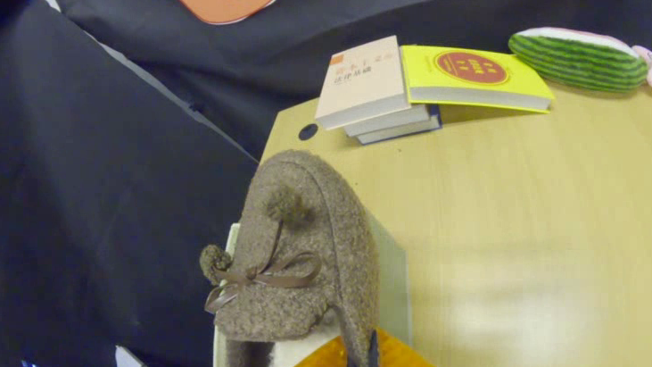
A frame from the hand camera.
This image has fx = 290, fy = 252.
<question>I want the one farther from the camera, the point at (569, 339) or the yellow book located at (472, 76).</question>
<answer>the yellow book located at (472, 76)</answer>
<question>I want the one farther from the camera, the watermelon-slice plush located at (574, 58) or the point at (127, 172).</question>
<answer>the point at (127, 172)</answer>
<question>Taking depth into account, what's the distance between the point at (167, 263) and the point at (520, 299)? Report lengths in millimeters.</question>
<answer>about 948 mm</answer>
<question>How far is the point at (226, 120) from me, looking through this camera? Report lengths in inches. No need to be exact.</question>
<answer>about 39 in</answer>
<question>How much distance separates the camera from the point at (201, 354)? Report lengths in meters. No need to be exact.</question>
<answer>about 0.83 m</answer>
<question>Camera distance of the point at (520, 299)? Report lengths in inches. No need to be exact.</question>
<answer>about 11 in</answer>
